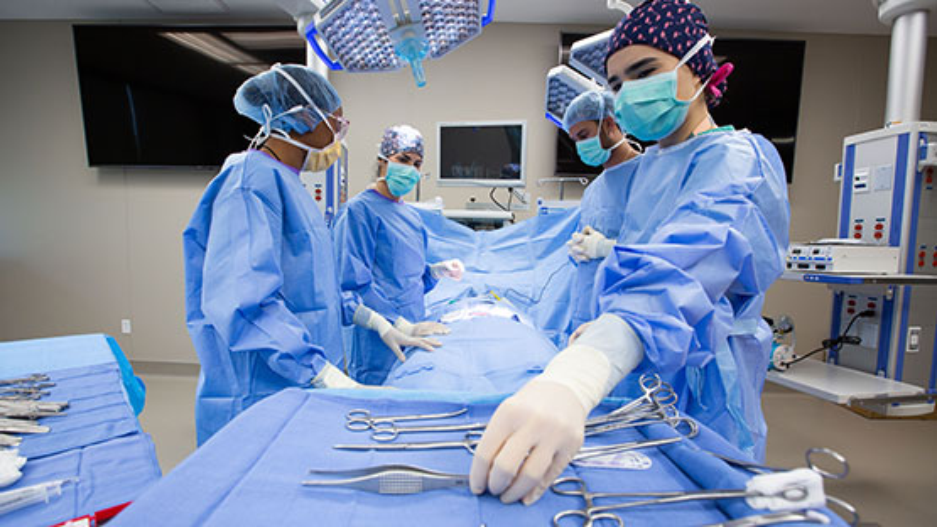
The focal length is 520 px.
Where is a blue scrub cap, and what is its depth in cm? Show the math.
Location: (287, 98)
Endpoints: (235, 97), (340, 98)
Span in the image = √((340 - 235)² + (98 - 97)²) = 105 px
Physical span ≈ 23.1 cm
Distance = focal length × physical span / span in the image = 520 × 23.1 / 105 = 114.4 cm
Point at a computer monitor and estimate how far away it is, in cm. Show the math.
Location: (482, 154)
Endpoints: (439, 154), (525, 152)
Span in the image = √((525 - 439)² + (154 - 152)²) = 86 px
Physical span ≈ 36.5 cm
Distance = focal length × physical span / span in the image = 520 × 36.5 / 86 = 220.7 cm
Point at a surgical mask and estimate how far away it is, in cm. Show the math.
Location: (655, 102)
Endpoints: (623, 129), (711, 41)
Span in the image = √((711 - 623)² + (129 - 41)²) = 124 px
Physical span ≈ 22.4 cm
Distance = focal length × physical span / span in the image = 520 × 22.4 / 124 = 93.9 cm
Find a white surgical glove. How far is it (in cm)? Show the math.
Location: (552, 412)
Endpoints: (476, 494), (627, 323)
Span in the image = √((627 - 476)² + (494 - 323)²) = 228 px
Physical span ≈ 25.5 cm
Distance = focal length × physical span / span in the image = 520 × 25.5 / 228 = 58.2 cm
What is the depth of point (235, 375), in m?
1.016
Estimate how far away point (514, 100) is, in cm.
277.9
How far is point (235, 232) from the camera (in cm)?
97.7
